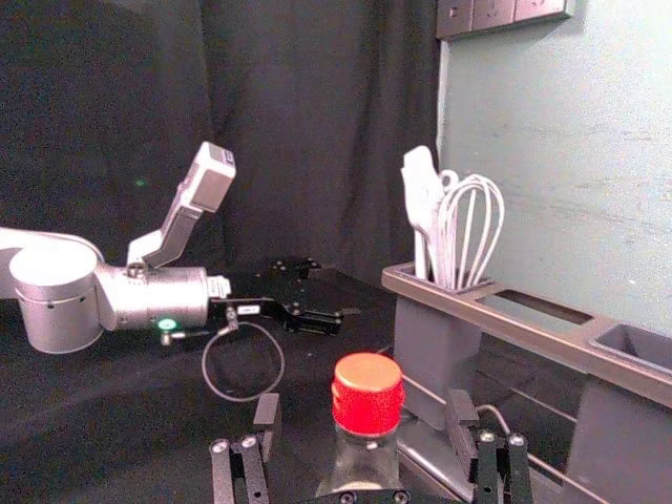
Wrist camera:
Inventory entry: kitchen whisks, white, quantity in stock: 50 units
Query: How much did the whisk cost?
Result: Can't tell from the photo.
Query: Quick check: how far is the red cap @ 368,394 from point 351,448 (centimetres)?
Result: about 2.8 cm
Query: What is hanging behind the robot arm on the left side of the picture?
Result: It is a black curtain.
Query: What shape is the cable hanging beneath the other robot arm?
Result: A round loop.
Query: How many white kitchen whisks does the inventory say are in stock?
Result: The inventory lists 50 units in stock.
